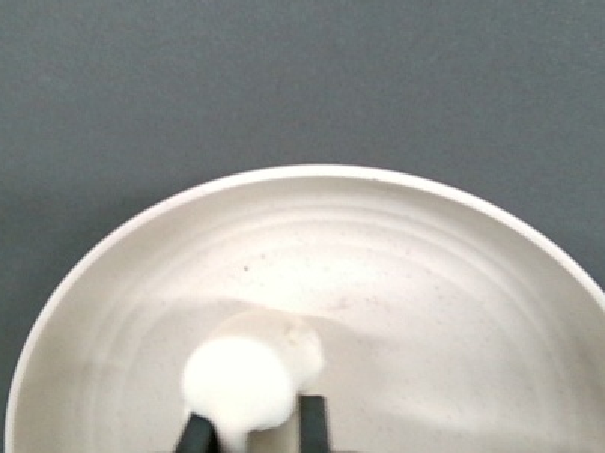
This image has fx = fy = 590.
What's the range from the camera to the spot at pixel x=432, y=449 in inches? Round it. 8
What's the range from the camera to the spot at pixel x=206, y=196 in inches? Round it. 6
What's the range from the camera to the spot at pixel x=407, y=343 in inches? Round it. 7
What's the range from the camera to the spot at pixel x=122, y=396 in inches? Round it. 8
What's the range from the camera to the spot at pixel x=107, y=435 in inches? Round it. 8
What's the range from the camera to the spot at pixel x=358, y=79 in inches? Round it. 7
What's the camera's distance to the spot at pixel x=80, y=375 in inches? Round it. 7
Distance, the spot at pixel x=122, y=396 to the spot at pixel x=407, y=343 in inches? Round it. 4
